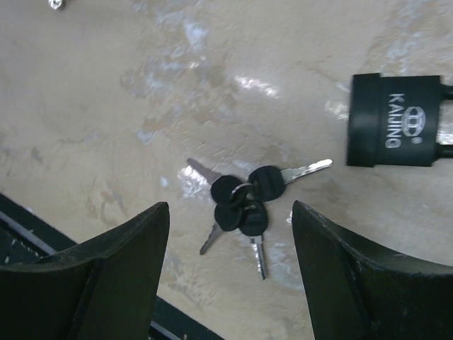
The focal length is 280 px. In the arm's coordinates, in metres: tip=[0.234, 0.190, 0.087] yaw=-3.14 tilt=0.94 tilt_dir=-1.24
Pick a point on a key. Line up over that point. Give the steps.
Key: pixel (270, 180)
Going straight down, the gripper lands at: (266, 197)
Offset right in the image ≈ 0.003 m
Offset up in the image ≈ 0.012 m
Image right, in the arm's axes = (cos(yaw), sin(yaw)) = (cos(-3.14), sin(-3.14)) = (-1.000, -0.002)
Image up, in the arm's axes = (-sin(yaw), cos(yaw)) = (0.002, -1.000)
Move = offset right · image right + offset up · image up = 0.003 · (-1.000, -0.002) + 0.012 · (0.002, -1.000) = (-0.003, -0.012) m
Goal = tip + move = (0.234, 0.190) + (-0.003, -0.012) = (0.231, 0.178) m
Distance to move = √((-0.003)² + (-0.012)²) = 0.012 m
Lined up to begin with (within 0.02 m)? 0.012 < 0.02, so yes
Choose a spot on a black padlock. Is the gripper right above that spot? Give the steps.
Black padlock: pixel (393, 110)
Going straight down, the gripper lands at: (266, 197)
Offset right in the image ≈ 0.083 m
Offset up in the image ≈ 0.055 m
Image right, in the arm's axes = (cos(yaw), sin(yaw)) = (cos(-3.14), sin(-3.14)) = (-1.000, -0.002)
Image up, in the arm's axes = (-sin(yaw), cos(yaw)) = (0.002, -1.000)
Move = offset right · image right + offset up · image up = 0.083 · (-1.000, -0.002) + 0.055 · (0.002, -1.000) = (-0.083, -0.055) m
Goal = tip + move = (0.234, 0.190) + (-0.083, -0.055) = (0.151, 0.135) m
Distance to move = √((-0.083)² + (-0.055)²) = 0.100 m
Lined up (within 0.02 m)? 0.100 ≥ 0.02, so no
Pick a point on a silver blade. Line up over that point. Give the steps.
Silver blade: pixel (290, 175)
Going straight down, the gripper lands at: (266, 197)
Offset right in the image ≈ 0.017 m
Offset up in the image ≈ 0.017 m
Image right, in the arm's axes = (cos(yaw), sin(yaw)) = (cos(-3.14), sin(-3.14)) = (-1.000, -0.002)
Image up, in the arm's axes = (-sin(yaw), cos(yaw)) = (0.002, -1.000)
Move = offset right · image right + offset up · image up = 0.017 · (-1.000, -0.002) + 0.017 · (0.002, -1.000) = (-0.017, -0.017) m
Goal = tip + move = (0.234, 0.190) + (-0.017, -0.017) = (0.217, 0.173) m
Distance to move = √((-0.017)² + (-0.017)²) = 0.024 m
Lined up to begin with (within 0.02 m)? 0.024 ≥ 0.02, so no
